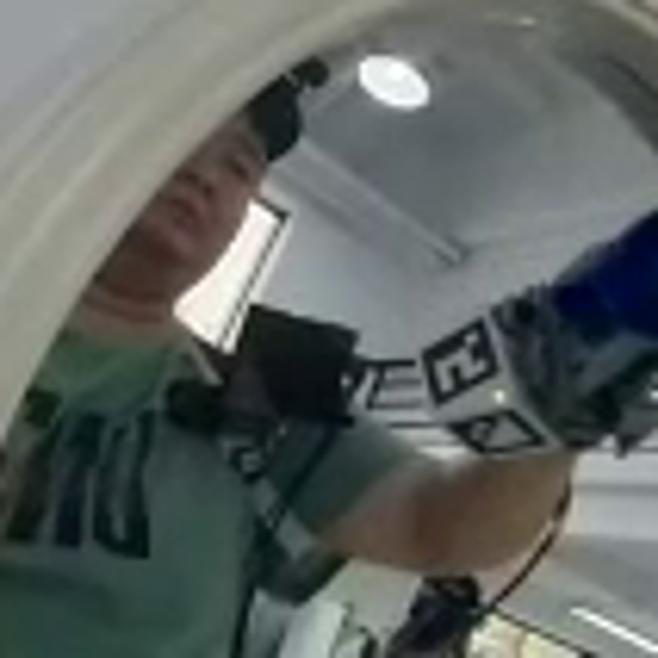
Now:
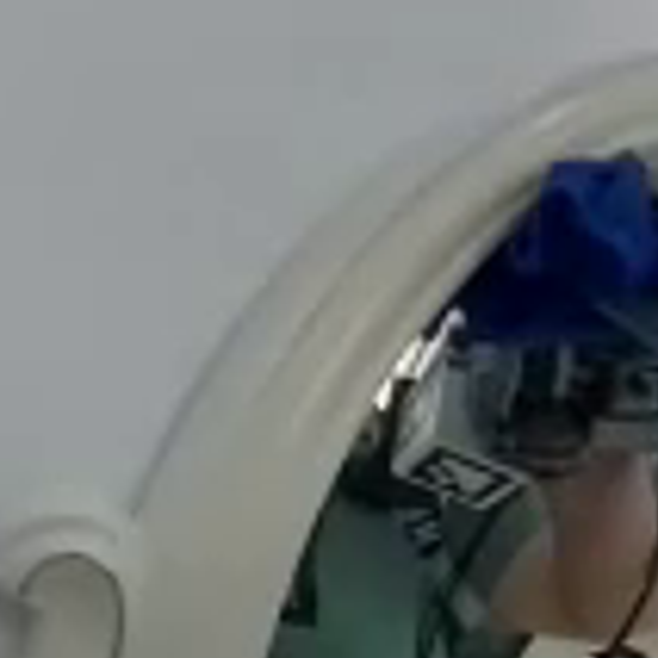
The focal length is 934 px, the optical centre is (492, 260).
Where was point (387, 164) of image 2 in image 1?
out of view
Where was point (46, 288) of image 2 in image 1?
out of view
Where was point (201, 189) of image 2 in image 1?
out of view
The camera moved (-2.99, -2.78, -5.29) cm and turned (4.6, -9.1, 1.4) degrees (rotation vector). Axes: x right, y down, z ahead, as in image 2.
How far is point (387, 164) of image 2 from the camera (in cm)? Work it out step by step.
In image 1: out of view, so can't triangulate
Depth ≈ 40.0 cm
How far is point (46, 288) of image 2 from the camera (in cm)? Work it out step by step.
In image 1: out of view, so can't triangulate
Depth ≈ 31.7 cm
